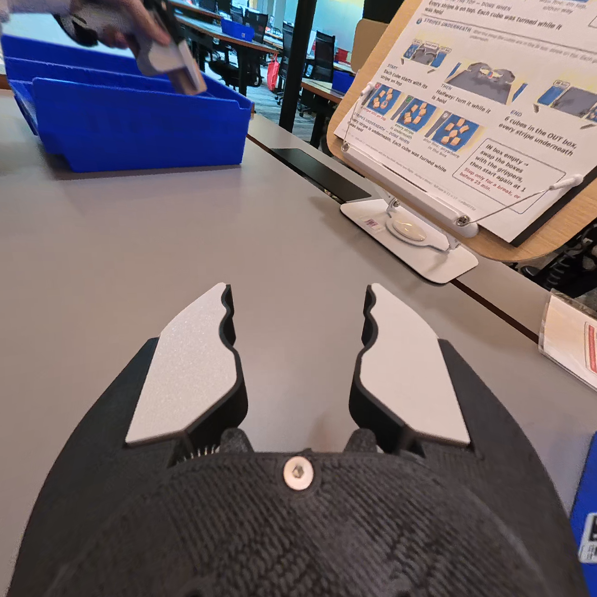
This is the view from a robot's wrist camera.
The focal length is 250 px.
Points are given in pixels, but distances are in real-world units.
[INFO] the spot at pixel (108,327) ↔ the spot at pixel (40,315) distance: 5 centimeters
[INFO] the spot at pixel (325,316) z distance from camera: 27 centimeters
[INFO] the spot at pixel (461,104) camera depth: 29 centimeters
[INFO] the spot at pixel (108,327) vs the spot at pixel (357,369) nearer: the spot at pixel (357,369)
